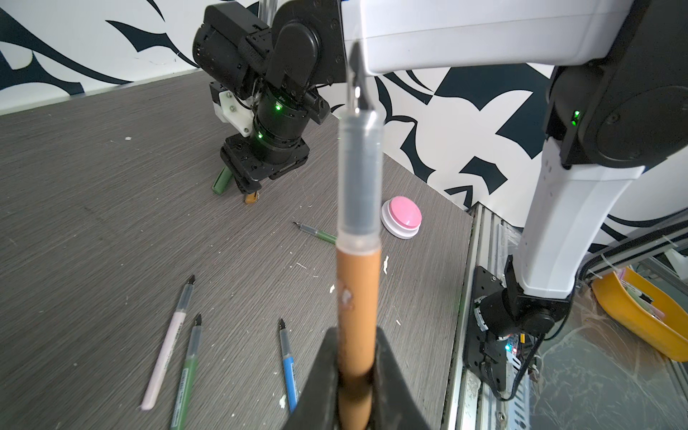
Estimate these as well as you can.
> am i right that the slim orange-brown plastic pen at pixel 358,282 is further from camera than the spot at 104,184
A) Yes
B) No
B) No
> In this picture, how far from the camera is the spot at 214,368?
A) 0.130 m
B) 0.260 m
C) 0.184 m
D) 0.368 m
B) 0.260 m
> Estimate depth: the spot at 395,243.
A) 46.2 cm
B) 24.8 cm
A) 46.2 cm
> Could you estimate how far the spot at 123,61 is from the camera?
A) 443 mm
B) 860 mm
A) 443 mm
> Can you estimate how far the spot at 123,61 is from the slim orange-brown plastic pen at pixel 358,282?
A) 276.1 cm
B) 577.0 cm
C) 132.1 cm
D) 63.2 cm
D) 63.2 cm
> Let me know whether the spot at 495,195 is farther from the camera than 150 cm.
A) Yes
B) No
B) No
